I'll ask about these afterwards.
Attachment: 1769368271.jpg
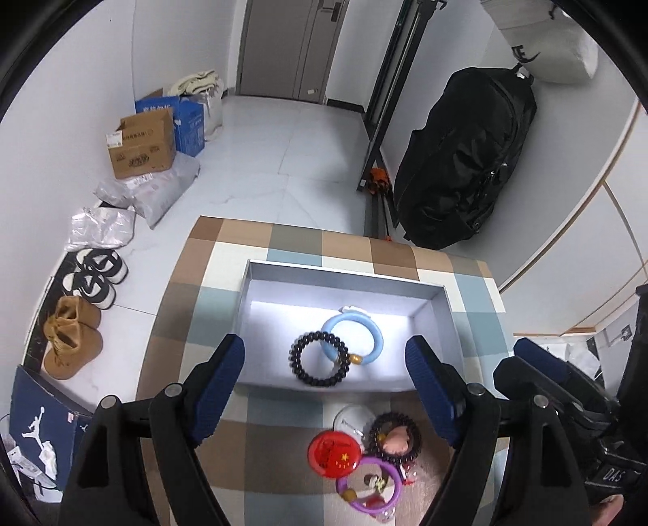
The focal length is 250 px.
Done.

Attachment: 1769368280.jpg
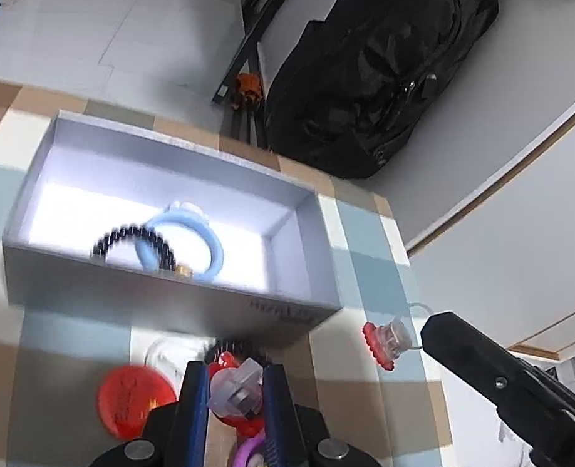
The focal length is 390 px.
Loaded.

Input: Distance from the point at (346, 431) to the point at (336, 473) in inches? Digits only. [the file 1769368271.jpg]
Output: 1.5
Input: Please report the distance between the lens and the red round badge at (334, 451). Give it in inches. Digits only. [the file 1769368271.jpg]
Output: 6.4
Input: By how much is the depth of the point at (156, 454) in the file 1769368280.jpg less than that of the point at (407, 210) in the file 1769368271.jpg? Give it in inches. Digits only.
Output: 19.0
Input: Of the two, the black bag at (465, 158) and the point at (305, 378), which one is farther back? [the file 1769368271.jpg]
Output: black bag at (465, 158)
